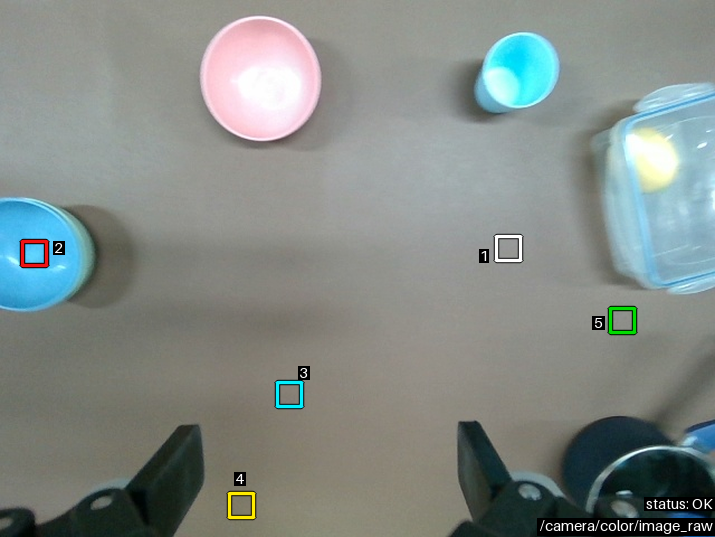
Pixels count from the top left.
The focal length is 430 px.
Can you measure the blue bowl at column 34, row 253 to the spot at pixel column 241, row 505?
454mm
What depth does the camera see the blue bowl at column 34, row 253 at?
560mm
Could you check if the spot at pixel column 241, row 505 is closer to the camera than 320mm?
no
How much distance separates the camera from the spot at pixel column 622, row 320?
585mm
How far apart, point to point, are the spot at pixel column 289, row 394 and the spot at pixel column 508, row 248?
360mm
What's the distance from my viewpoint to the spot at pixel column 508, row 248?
572mm
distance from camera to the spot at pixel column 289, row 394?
608mm
